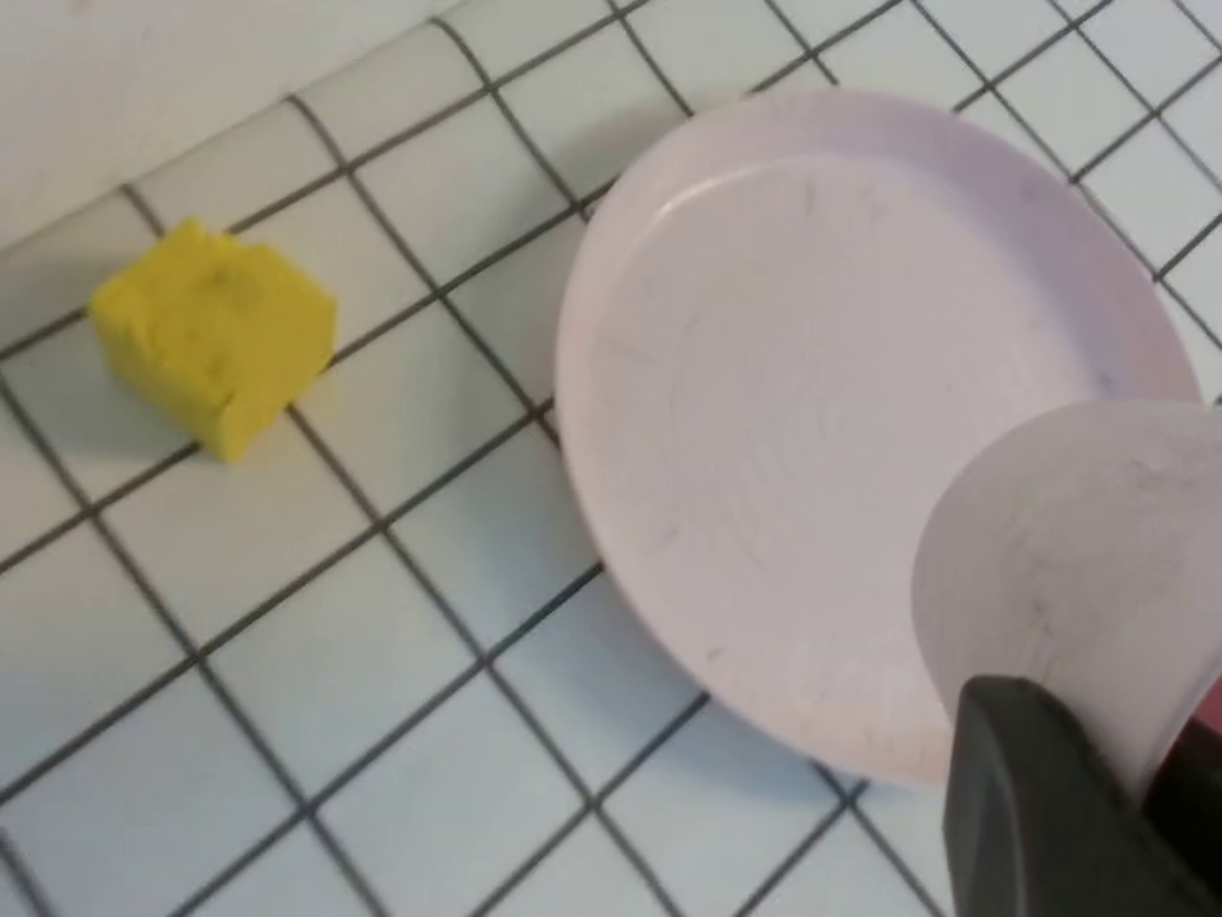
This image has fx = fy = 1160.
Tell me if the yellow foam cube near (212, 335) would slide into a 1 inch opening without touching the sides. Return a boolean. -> false
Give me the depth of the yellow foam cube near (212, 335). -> ~251 millimeters
